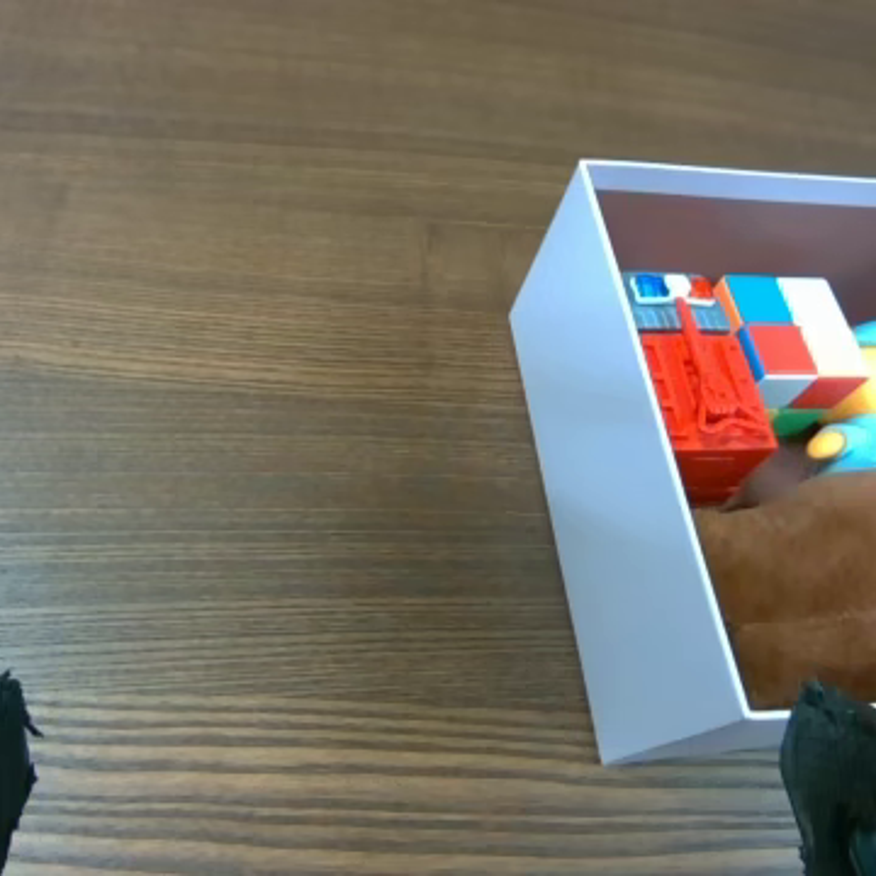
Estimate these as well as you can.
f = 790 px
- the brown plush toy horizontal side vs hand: right
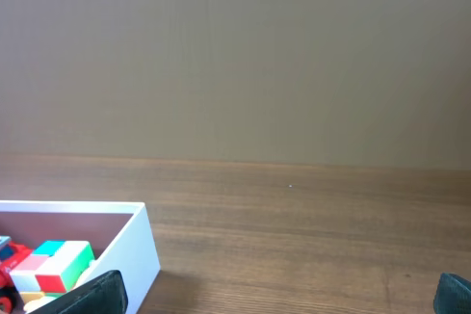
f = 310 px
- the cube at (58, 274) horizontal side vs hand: left
